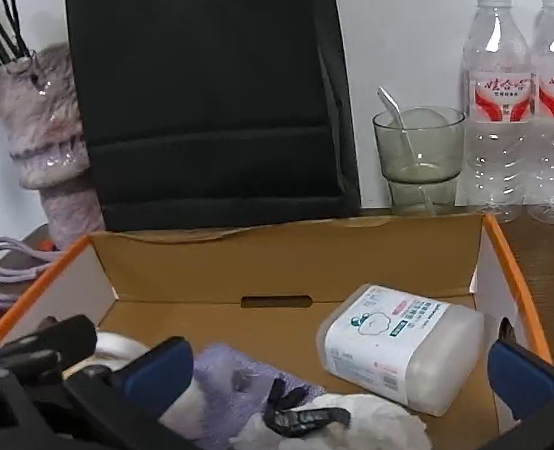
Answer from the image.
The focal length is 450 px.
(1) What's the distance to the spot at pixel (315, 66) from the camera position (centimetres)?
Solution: 32.2 cm
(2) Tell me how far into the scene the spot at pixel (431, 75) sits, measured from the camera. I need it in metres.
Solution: 0.410 m
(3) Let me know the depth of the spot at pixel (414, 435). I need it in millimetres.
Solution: 163 mm
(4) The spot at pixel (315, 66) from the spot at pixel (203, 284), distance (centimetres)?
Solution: 19.2 cm
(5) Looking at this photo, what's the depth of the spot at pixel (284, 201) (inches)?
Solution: 15.3 in
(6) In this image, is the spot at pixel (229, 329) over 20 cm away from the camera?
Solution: yes
